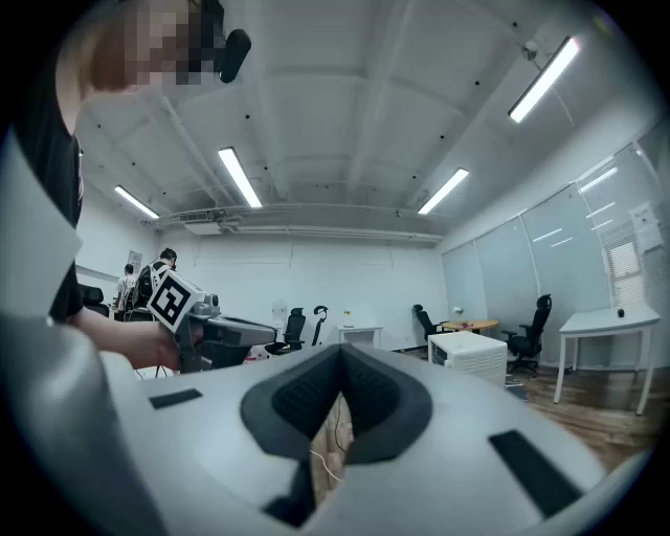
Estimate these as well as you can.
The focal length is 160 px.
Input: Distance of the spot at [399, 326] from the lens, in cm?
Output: 340.5 cm
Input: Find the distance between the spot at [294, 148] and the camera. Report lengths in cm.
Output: 231.1 cm
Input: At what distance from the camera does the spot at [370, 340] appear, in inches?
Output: 127.8 in
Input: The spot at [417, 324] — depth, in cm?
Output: 346.5 cm
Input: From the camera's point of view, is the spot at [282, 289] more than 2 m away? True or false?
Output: true
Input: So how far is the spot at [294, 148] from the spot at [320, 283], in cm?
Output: 270.3 cm
